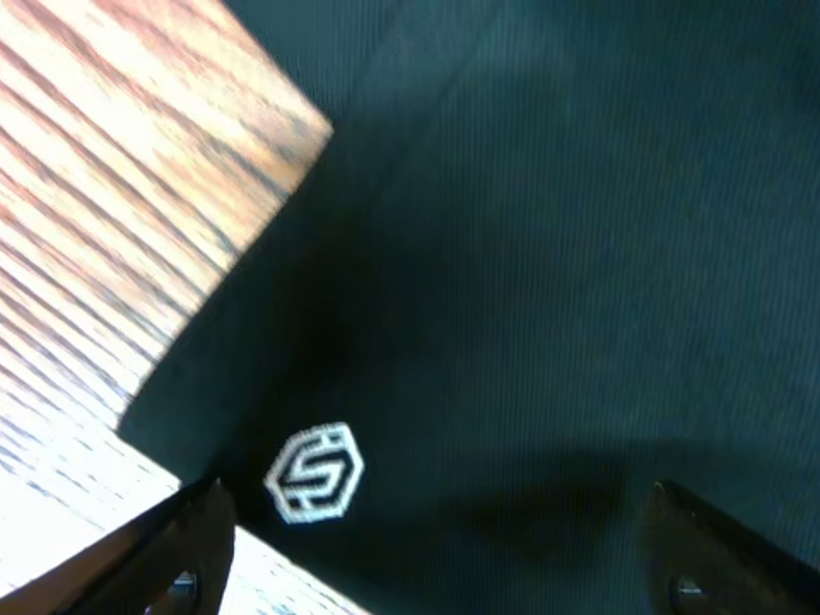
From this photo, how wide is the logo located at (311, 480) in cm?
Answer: 2
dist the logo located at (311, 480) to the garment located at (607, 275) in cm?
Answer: 7
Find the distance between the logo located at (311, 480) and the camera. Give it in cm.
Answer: 11
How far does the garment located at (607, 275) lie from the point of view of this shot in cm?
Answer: 11
